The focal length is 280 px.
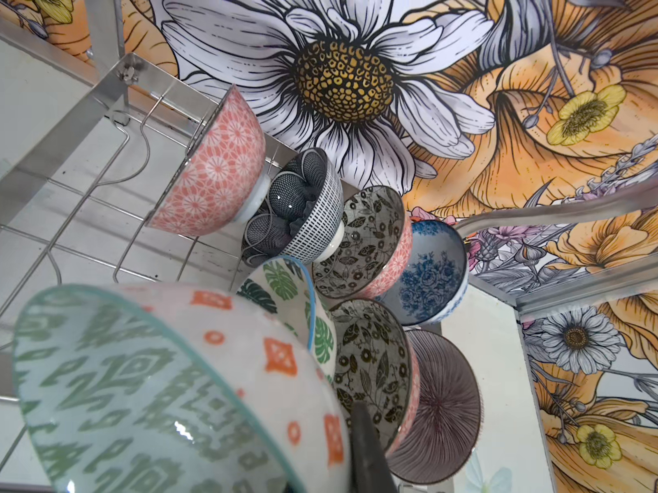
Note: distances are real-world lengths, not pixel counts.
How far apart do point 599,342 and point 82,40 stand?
845 millimetres

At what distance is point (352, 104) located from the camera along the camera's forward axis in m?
0.313

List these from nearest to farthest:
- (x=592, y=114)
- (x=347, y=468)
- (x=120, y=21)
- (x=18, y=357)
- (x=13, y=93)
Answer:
(x=347, y=468)
(x=18, y=357)
(x=120, y=21)
(x=13, y=93)
(x=592, y=114)

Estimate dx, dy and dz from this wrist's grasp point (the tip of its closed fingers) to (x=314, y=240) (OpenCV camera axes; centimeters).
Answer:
(-1.3, -5.9, 12.0)

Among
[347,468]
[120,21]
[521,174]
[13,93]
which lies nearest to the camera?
[347,468]

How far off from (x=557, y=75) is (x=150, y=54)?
407 mm

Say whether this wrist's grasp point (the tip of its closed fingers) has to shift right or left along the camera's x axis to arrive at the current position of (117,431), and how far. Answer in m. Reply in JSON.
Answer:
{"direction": "left", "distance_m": 0.083}

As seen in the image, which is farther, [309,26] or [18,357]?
[309,26]

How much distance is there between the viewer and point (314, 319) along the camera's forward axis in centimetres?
14.4

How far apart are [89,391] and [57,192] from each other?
0.218m

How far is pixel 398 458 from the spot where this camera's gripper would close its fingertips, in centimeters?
17.7

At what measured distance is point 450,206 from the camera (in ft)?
1.352

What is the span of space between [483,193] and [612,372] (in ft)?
1.268

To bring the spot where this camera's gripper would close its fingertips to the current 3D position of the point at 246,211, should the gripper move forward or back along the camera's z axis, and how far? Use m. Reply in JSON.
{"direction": "forward", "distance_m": 0.124}

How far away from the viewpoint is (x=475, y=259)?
51.3 centimetres

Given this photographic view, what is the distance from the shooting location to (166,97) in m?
0.276

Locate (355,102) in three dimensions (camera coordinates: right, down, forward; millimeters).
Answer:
(30, -147, 310)

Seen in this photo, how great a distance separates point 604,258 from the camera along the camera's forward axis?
0.457m

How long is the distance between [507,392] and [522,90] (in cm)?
40.8

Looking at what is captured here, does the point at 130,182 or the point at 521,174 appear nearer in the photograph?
the point at 130,182

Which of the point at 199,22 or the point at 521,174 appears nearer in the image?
the point at 199,22

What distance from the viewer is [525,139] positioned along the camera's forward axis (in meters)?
0.315

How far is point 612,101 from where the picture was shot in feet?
0.893

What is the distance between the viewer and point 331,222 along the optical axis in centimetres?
21.5

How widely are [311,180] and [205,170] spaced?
12.5cm

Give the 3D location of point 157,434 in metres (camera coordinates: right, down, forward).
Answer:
(-0.070, 0.073, 0.112)

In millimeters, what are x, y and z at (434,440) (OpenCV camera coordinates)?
(90, 154, 222)
